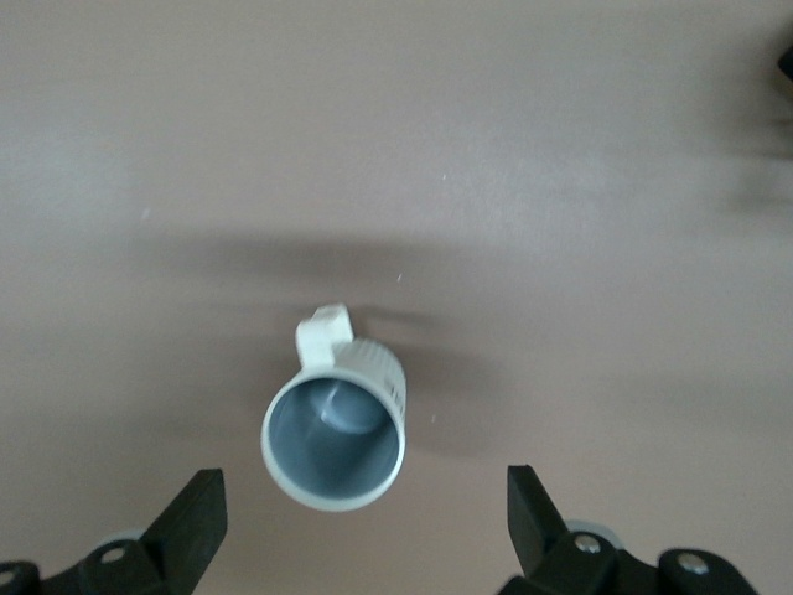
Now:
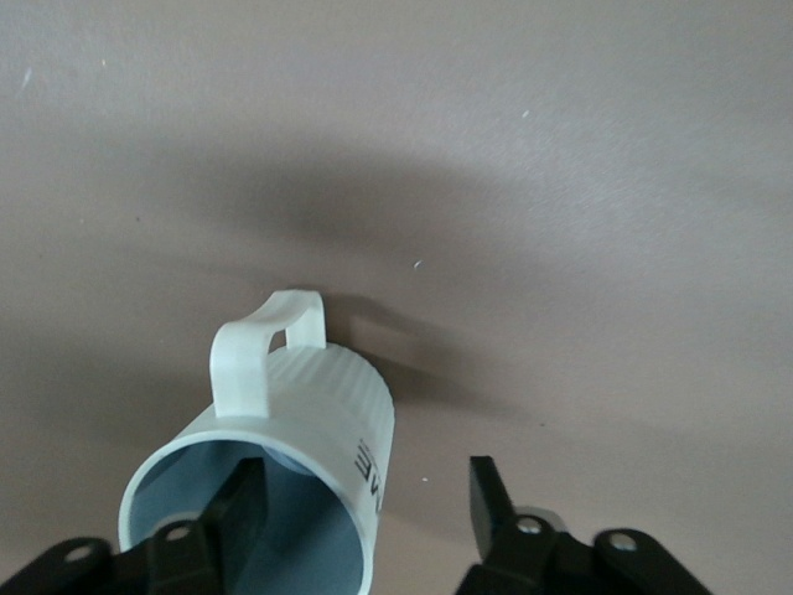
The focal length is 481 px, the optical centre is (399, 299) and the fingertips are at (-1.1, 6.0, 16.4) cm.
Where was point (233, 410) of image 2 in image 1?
[315, 363]
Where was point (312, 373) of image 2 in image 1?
[350, 351]
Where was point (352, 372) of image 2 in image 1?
[372, 349]
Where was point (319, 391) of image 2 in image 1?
[356, 355]
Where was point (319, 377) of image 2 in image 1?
[354, 351]
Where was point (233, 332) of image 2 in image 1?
[307, 324]
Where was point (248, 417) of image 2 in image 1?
[324, 365]
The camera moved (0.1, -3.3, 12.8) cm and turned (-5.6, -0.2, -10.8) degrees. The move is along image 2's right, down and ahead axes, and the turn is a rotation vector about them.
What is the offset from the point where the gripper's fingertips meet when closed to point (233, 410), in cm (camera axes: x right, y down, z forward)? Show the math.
In image 1: (315, 363)
Lens distortion: small
Without the rotation = (315, 363) rotated by (5.6, 0.2, 10.8) degrees = (311, 299)
Shift in y = 299 - 410 = -111 px
Pixels from centre = 299 - 299 = 0 px
Depth = (focal length * move down - pixels from centre * move ahead) / shift = (481 * (-3.3) - 0 * 12.8) / (-111) = (-1587.3 - 0) / (-111) = -1587.3 / (-111) = 14.3 cm
Right of the camera = (x - centre x) * depth / focal length = (233 - 399) * 14.3 / 481 = -4.9 cm
Down from the camera = (y - centre y) * depth / focal length = (410 - 299) * 14.3 / 481 = 3.3 cm
Offset = (right, down, depth) - fingertips = (-4.9, 3.3, 14.3) - (-1.1, 6.0, 16.4) = (-3.8, -2.7, -2.1) cm
Between the fingers? no
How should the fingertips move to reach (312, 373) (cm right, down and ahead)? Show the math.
In image 1: (350, 351)
Lens distortion: small
Without the rotation = (350, 351) rotated by (5.6, 0.2, 10.8) degrees = (347, 294)
Shift in y = 294 - 373 = -79 px
Pixels from centre = 294 - 299 = -5 px
Depth = (focal length * move down - pixels from centre * move ahead) / shift = (481 * (-3.3) - (-5) * 12.8) / (-79) = (-1587.3 - (-64)) / (-79) = -1523.3 / (-79) = 19.3 cm
Right of the camera = (x - centre x) * depth / focal length = (312 - 399) * 19.3 / 481 = -3.5 cm
Down from the camera = (y - centre y) * depth / focal length = (373 - 299) * 19.3 / 481 = 3.0 cm
Offset = (right, down, depth) - fingertips = (-3.5, 3.0, 19.3) - (-1.1, 6.0, 16.4) = (-2.4, -3.0, 2.9) cm
Between the fingers? no
